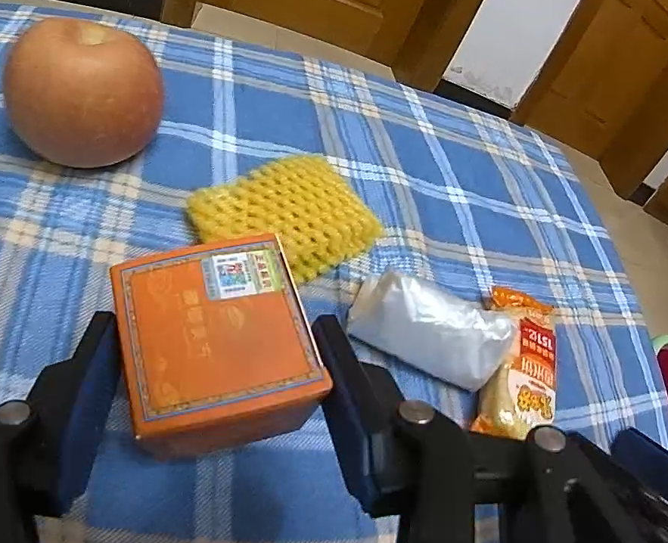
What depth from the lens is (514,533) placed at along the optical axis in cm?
6.8

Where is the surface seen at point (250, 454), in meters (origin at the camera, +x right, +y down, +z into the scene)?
(-0.026, 0.065, 0.153)

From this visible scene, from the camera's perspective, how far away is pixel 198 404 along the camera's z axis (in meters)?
0.09

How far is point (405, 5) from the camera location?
4.942 feet

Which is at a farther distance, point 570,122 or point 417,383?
point 570,122

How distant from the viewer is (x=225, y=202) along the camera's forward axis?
193 millimetres

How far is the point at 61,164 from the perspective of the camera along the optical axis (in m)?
0.18

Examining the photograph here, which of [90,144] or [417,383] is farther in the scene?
[417,383]

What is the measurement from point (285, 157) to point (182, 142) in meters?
0.06

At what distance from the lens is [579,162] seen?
202.2 cm

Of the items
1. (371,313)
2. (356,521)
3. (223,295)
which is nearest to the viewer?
(223,295)

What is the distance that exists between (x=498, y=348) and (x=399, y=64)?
1670 mm

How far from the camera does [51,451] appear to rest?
63 mm

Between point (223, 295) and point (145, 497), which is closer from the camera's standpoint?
point (223, 295)

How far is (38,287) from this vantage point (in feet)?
0.49

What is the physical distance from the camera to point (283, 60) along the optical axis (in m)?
0.31

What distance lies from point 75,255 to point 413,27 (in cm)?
171.4

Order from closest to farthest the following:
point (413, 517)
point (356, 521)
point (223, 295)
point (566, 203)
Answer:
point (413, 517)
point (223, 295)
point (356, 521)
point (566, 203)

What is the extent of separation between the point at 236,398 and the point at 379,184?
0.19 metres

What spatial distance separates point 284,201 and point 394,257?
0.07 meters

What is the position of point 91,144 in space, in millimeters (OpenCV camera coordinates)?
(-98, -52, 167)

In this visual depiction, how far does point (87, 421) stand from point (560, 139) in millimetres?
2384

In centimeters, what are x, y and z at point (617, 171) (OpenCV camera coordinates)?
(150.3, -43.5, 205.2)
